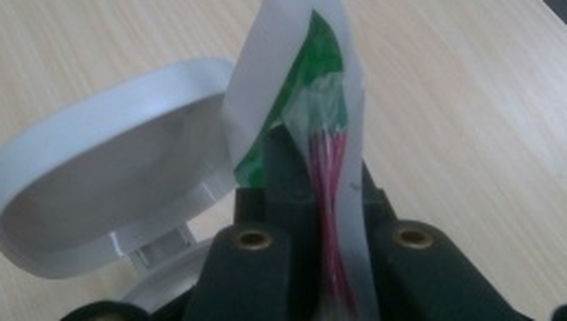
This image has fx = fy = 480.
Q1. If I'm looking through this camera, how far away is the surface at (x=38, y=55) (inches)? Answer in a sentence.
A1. The z-distance from the camera to the surface at (x=38, y=55) is 11.6 inches.

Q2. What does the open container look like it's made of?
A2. Smooth white plastic

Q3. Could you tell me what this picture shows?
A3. A dark gripper holds a slim packet with white, green and pink areas above a pale wood-grain surface, with an open white container beside it.

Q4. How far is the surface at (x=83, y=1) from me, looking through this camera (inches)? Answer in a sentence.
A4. The surface at (x=83, y=1) sits 12.5 inches from the camera.

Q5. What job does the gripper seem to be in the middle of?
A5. It seems to be picking up or moving a small packet near an open container.

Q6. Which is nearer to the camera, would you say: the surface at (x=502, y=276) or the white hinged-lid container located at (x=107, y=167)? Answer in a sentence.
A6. Out of the surface at (x=502, y=276) and the white hinged-lid container located at (x=107, y=167), closest to the camera is the white hinged-lid container located at (x=107, y=167).

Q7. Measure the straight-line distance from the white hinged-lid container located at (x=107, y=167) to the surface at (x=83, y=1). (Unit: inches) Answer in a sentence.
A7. The distance from the white hinged-lid container located at (x=107, y=167) to the surface at (x=83, y=1) is 10.1 inches.

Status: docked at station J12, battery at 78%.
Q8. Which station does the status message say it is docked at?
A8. It is docked at station J12.

